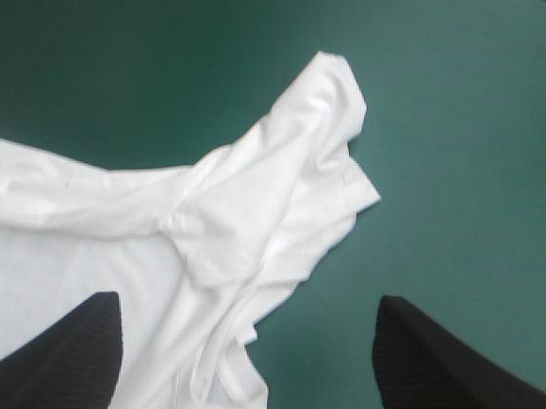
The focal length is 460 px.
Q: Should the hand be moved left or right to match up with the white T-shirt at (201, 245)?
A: left
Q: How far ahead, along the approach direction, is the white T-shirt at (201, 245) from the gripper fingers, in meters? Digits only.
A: 0.239
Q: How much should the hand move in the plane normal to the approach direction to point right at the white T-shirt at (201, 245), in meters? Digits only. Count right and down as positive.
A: (-0.036, 0.092)
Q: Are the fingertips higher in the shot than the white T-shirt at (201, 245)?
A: no
